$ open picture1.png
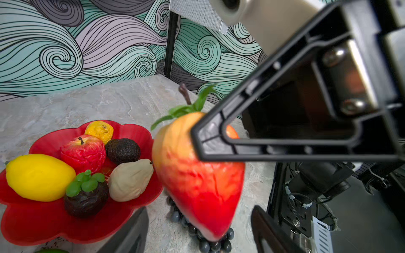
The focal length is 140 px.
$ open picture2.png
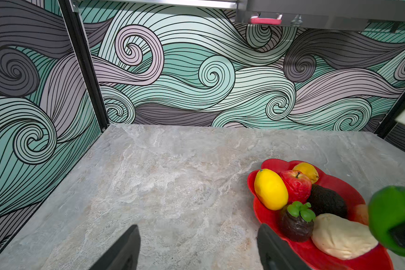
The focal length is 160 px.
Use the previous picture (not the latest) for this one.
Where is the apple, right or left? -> Left.
